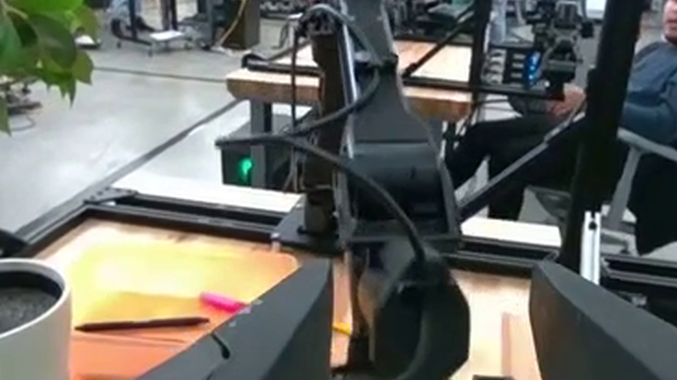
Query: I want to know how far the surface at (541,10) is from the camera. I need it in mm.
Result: 2459 mm.
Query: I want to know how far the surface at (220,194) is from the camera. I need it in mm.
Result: 1028 mm.
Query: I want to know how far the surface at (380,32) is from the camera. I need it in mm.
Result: 470 mm.
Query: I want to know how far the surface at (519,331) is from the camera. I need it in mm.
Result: 701 mm.
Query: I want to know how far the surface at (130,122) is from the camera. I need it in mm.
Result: 4155 mm.
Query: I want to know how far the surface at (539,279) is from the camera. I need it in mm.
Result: 99 mm.
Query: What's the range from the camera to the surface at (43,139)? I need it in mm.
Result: 3799 mm.
